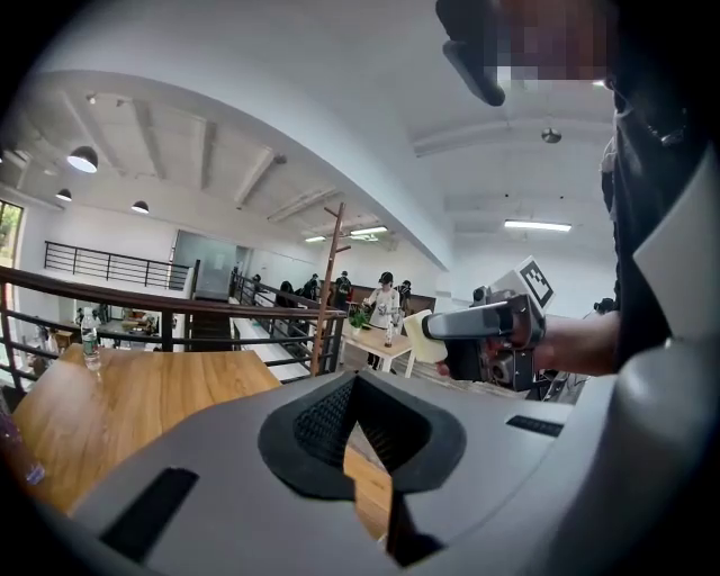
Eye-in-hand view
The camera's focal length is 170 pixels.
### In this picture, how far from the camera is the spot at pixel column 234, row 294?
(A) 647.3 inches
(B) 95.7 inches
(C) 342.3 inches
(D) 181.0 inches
D

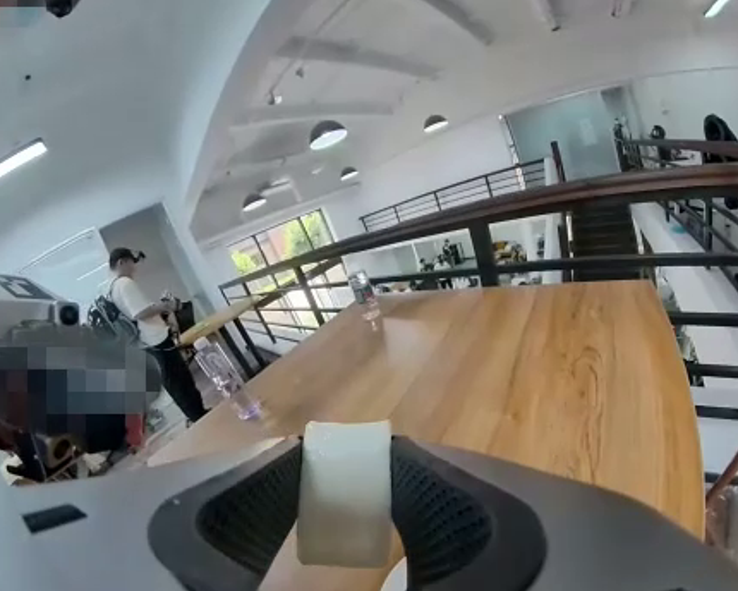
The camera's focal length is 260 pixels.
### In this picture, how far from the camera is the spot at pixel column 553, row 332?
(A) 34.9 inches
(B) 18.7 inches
B

